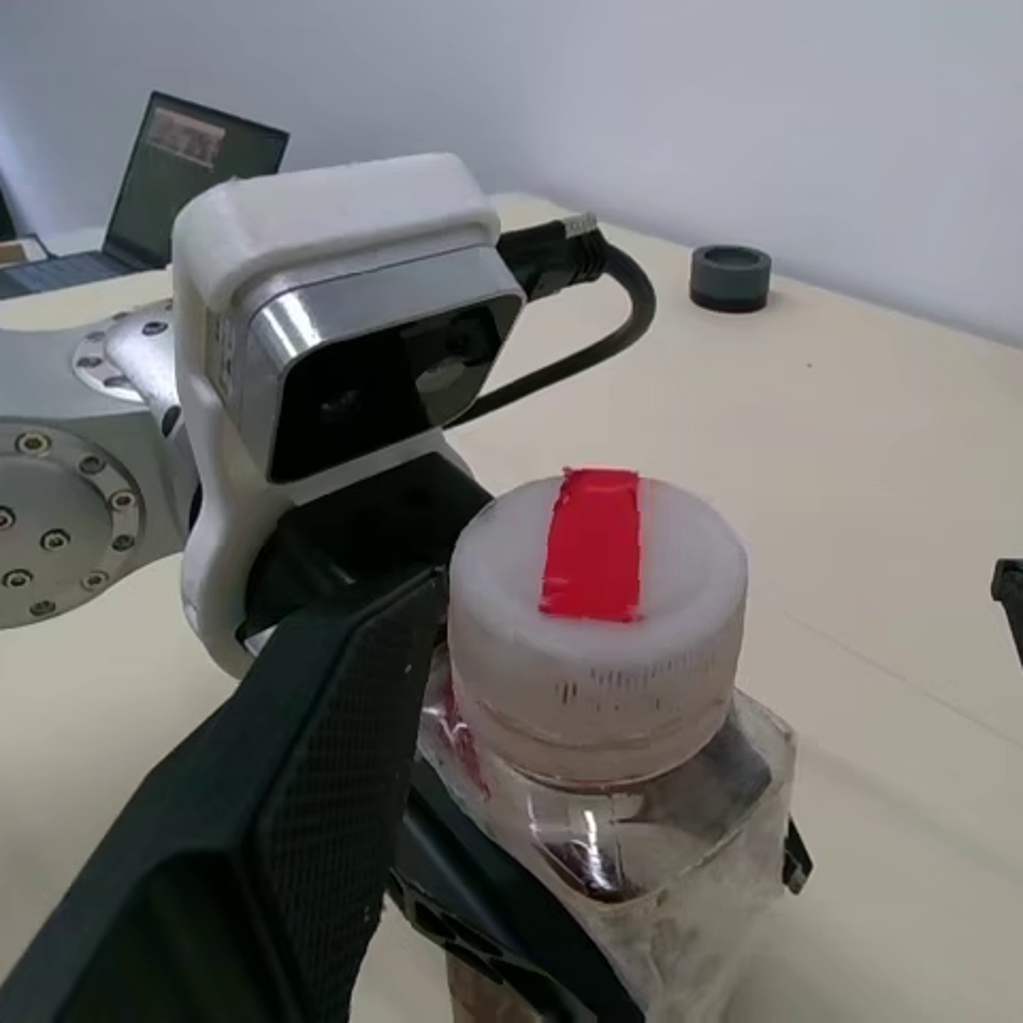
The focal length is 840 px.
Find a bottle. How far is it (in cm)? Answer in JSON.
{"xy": [599, 740], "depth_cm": 10.6}
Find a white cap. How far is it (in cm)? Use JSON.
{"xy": [580, 702], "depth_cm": 10.2}
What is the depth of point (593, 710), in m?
0.103
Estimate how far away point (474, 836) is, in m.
0.119
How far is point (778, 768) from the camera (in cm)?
12.8
